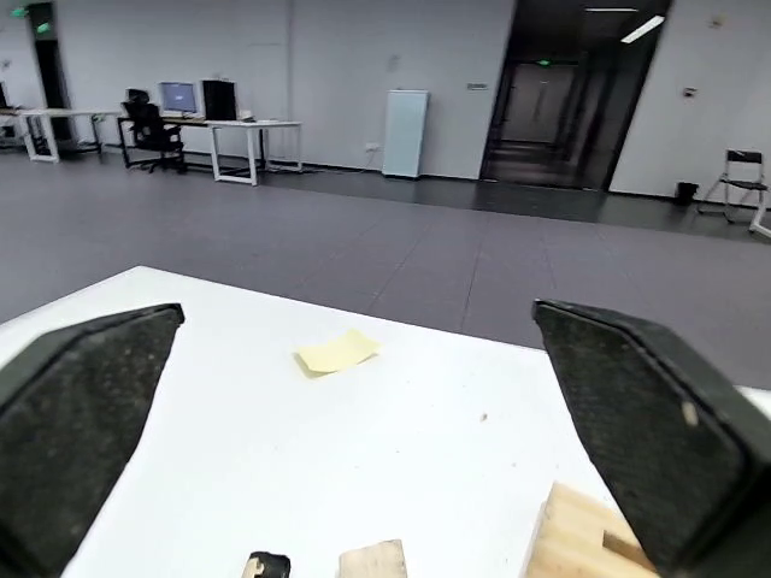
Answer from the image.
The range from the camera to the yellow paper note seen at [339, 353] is 42 centimeters.
